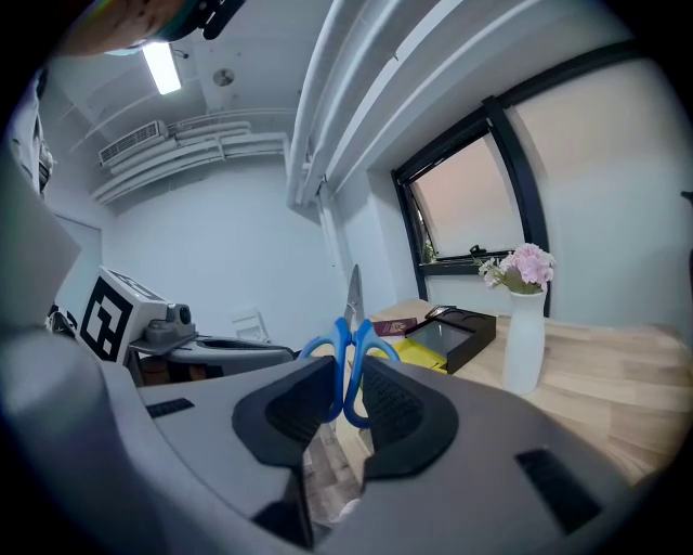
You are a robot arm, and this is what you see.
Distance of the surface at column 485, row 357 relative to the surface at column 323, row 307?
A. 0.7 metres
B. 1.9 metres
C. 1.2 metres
B
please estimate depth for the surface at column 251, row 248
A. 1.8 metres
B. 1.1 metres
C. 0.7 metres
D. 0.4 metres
A
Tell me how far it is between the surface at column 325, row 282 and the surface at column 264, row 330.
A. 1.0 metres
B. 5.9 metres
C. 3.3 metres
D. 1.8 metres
A
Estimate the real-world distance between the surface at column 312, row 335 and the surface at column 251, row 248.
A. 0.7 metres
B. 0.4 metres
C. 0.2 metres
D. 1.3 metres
D
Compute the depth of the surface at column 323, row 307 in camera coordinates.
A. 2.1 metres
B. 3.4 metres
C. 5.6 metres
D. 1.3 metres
A
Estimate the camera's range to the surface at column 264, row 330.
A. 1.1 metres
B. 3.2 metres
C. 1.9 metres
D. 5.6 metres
C
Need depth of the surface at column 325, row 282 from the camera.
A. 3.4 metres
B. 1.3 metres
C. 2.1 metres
C
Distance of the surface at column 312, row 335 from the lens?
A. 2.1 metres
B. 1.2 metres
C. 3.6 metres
A
